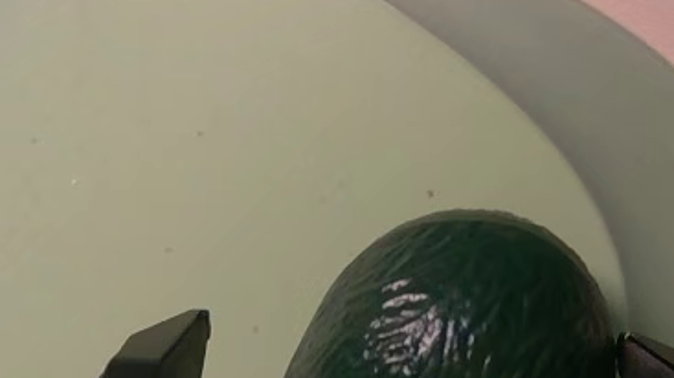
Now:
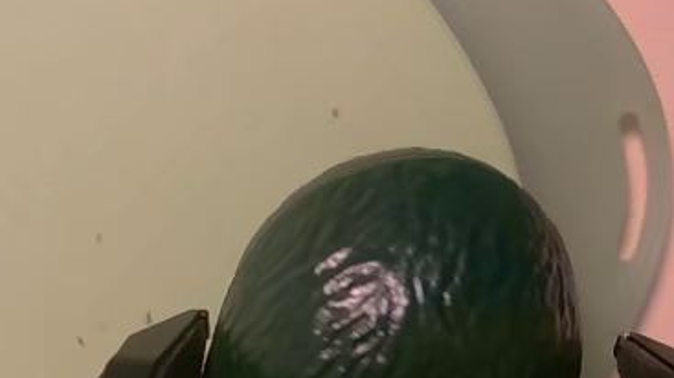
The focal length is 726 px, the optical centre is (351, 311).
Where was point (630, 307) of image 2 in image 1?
out of view
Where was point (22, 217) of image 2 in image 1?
hidden
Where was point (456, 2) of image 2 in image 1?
[524, 83]
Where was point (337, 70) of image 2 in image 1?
[433, 159]
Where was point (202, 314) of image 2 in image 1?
on the gripper
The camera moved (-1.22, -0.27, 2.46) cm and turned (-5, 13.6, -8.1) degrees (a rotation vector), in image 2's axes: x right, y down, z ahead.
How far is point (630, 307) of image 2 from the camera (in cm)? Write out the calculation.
Match in image 1: out of view, so can't triangulate
Depth by eye ≈ 15.1 cm
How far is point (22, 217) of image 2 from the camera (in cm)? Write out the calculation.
Match in image 1: hidden, so can't triangulate
Depth by eye ≈ 16.0 cm
